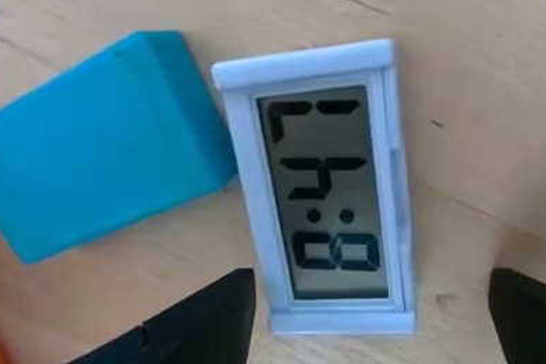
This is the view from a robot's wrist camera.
Left or right: which direction should I push the blue block at pixel x=88, y=144 to close its gap with the photo's centre line? Answer: right
The blue block at pixel x=88, y=144 would fall on which page of a book spread, right or left, if the image is printed mirrored? Answer: right
